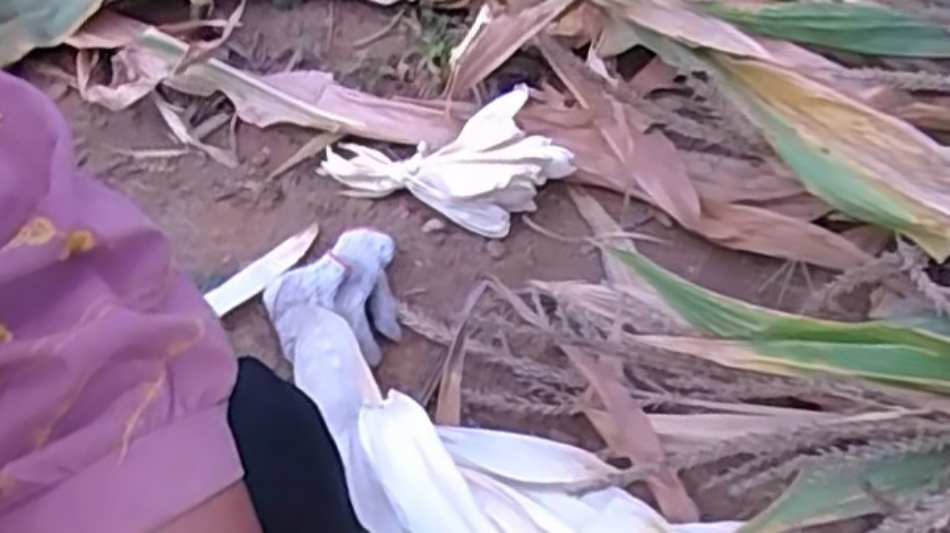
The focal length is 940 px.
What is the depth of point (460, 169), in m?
0.958
